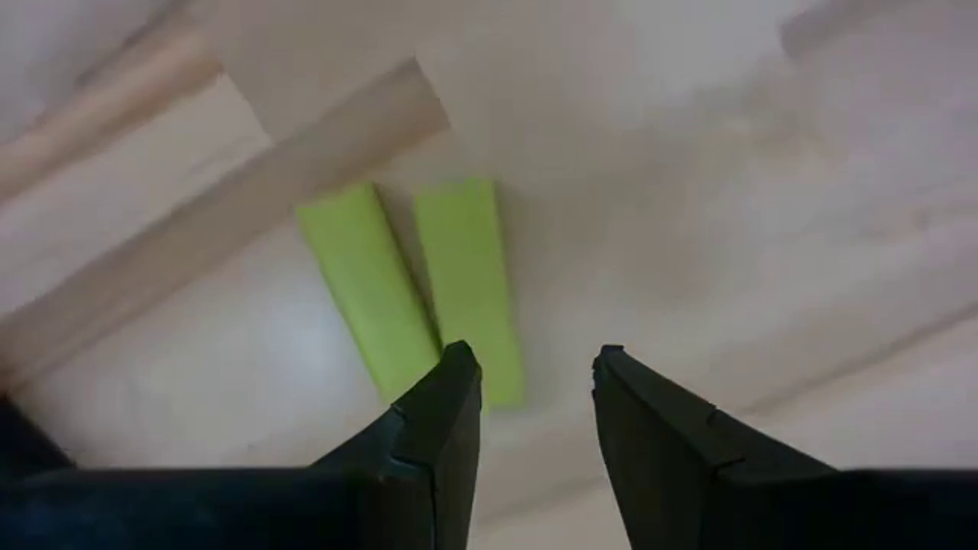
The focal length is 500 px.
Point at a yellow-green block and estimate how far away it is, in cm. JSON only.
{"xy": [344, 226], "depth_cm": 15.5}
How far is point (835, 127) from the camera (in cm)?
15.2
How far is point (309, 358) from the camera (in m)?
0.183
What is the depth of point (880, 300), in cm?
17.0
